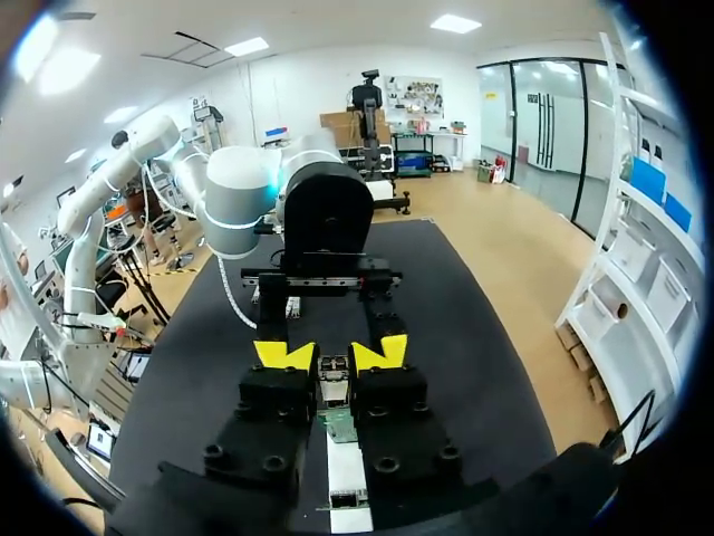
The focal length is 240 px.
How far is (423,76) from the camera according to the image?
289.0cm

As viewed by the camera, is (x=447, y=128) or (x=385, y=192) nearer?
(x=385, y=192)

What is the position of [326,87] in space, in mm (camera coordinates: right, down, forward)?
(-259, -2761, 3022)

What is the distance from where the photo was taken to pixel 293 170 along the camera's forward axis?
256mm

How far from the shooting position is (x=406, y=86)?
301.4cm

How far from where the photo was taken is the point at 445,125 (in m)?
3.387

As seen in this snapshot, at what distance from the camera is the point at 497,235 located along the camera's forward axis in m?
1.883

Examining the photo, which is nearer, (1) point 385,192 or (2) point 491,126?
(1) point 385,192

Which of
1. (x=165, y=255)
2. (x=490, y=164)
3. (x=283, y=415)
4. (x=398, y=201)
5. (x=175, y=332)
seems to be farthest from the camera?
(x=490, y=164)

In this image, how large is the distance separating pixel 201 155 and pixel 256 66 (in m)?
3.904

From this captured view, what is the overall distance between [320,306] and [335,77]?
3.897 m

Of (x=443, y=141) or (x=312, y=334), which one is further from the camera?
(x=443, y=141)

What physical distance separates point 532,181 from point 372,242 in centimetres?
381.6

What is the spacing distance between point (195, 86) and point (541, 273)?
18.088 ft

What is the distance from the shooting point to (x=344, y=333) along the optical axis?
1.244ft

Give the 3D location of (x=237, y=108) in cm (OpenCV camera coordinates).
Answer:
(-177.2, -255.1, 307.2)

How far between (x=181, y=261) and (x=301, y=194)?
2.775 meters

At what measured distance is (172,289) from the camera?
1.849 metres

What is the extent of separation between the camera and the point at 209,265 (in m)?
0.602

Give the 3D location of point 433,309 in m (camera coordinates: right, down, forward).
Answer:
(0.162, 0.088, 0.393)

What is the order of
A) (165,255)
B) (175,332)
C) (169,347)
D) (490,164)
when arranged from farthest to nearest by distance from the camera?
1. (490,164)
2. (165,255)
3. (175,332)
4. (169,347)

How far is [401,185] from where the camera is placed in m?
3.168

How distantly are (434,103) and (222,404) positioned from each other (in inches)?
176.04
